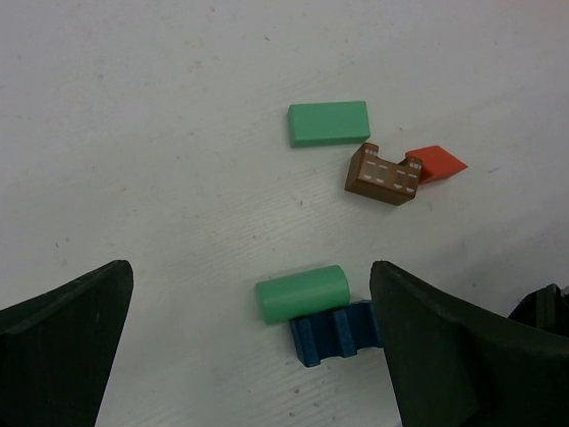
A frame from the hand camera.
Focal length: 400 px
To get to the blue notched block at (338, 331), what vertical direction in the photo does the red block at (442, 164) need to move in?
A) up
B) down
B
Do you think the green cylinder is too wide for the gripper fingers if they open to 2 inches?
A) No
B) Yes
A
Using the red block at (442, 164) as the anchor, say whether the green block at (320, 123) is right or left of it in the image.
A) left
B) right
A
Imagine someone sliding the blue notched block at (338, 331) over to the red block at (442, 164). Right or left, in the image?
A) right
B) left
A
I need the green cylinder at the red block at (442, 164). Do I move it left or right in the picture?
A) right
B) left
A
